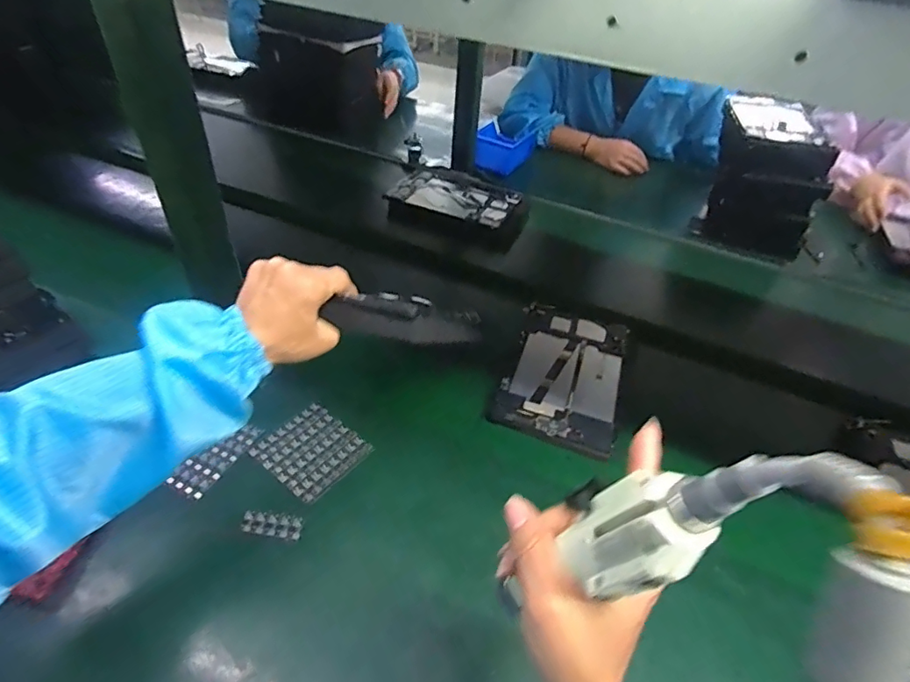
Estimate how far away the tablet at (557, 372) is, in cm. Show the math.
Edges: (587, 318), (546, 440)
Real size ≈ 17.3 cm
Size in pixels = √((587 − 546)² + (440 − 318)²) = 129 px
Focal length ≈ 510 px
Distance from the camera = focal length × real size ÷ size in pixels = 510 × 17.3 ÷ 129 = 68.4 cm
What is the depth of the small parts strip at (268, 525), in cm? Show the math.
Edges: (242, 519), (302, 529)
Real size ≈ 6.0 cm
Size in pixels = √((302 − 242)² + (529 − 519)²) = 61 px
Distance from the camera = focal length × real size ÷ size in pixels = 510 × 6.0 ÷ 61 = 50.2 cm
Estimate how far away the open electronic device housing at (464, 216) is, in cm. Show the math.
Edges: (391, 187), (523, 227)
Real size ≈ 27.6 cm
Size in pixels = √((523 − 391)² + (227 − 187)²) = 138 px
Distance from the camera = focal length × real size ÷ size in pixels = 510 × 27.6 ÷ 138 = 102.0 cm
